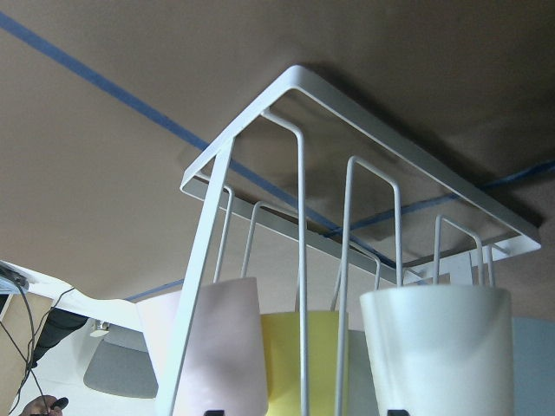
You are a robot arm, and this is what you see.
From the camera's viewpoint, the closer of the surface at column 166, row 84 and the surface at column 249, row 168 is the surface at column 166, row 84.
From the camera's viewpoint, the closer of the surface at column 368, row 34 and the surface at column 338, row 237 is the surface at column 368, row 34.
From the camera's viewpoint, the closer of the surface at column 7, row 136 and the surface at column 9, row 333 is the surface at column 7, row 136.
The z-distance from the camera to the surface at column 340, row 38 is 7.0 inches.
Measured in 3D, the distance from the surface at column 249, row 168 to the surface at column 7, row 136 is 6.5 inches.
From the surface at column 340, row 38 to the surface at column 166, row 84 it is 3.7 inches.
